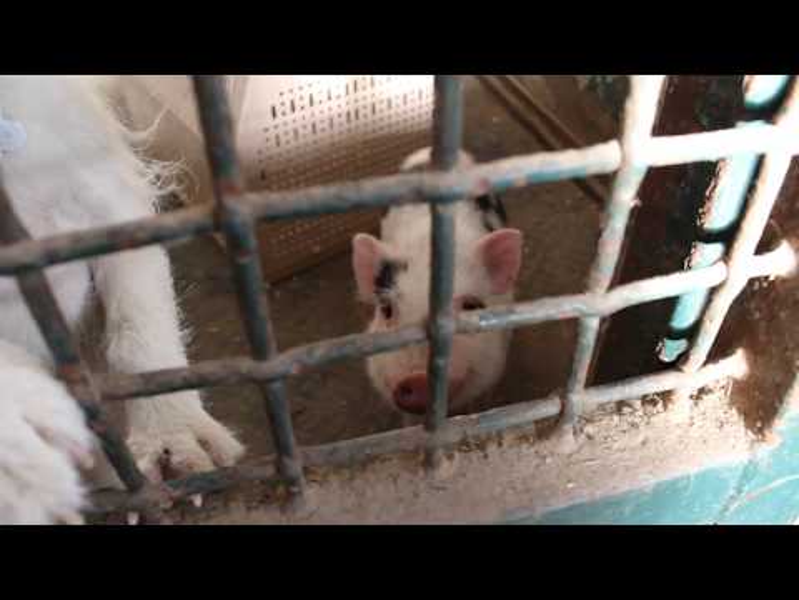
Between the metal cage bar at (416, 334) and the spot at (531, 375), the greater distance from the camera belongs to the spot at (531, 375).
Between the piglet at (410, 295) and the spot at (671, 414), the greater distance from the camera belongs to the piglet at (410, 295).
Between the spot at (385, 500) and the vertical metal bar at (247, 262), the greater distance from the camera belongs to the spot at (385, 500).
